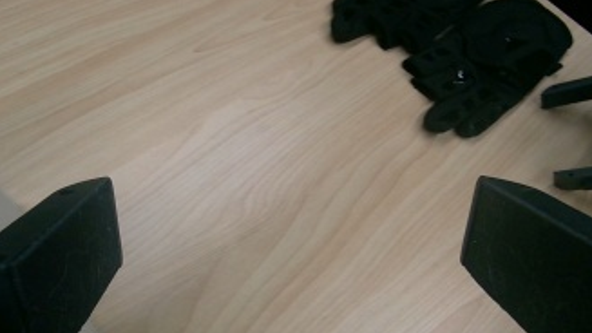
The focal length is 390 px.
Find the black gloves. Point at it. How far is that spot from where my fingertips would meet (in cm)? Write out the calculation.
Where the fingertips would meet: pixel (301, 209), depth ≈ 11.2 cm
Black gloves: pixel (464, 47), depth ≈ 36.8 cm
Ahead = object depth − fingertip depth = 36.8 − 11.2 = 25.6 cm
Right of the fingertips ≈ 17.7 cm
Down from the fingertips ≈ -14.8 cm
Straight-line distance = √(ahead² + right² + down²) = √(25.6² + 17.7² + (-14.8)²) = 34.5 cm
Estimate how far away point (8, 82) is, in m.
0.30
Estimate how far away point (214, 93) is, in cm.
32.3
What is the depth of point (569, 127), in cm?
36.9
